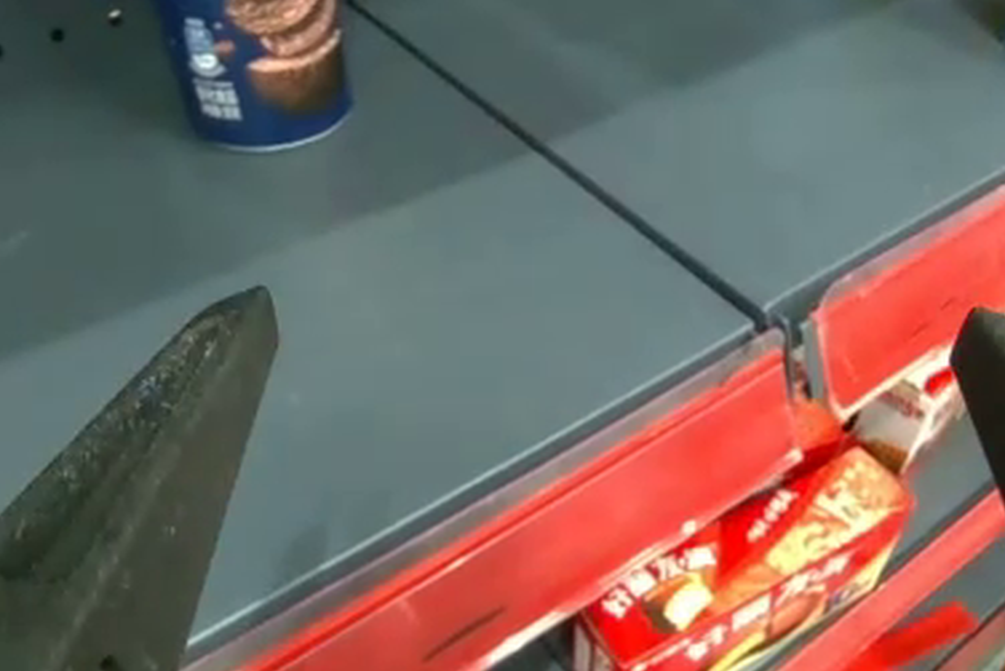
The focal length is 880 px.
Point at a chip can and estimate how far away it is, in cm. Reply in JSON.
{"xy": [249, 6], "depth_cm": 27.9}
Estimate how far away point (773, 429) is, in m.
0.277
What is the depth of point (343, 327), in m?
0.258
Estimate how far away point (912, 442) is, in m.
0.705
